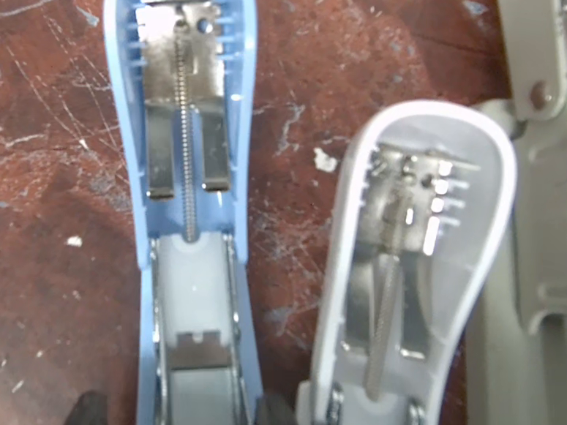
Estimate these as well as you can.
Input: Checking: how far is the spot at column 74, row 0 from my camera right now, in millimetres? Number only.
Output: 121
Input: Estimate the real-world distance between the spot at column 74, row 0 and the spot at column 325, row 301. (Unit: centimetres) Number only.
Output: 9.6
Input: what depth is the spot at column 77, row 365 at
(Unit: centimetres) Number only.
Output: 11.0
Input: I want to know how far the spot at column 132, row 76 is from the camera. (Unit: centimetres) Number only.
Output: 8.9
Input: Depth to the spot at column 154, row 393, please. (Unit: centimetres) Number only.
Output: 9.8
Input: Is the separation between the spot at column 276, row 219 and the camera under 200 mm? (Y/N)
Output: Y
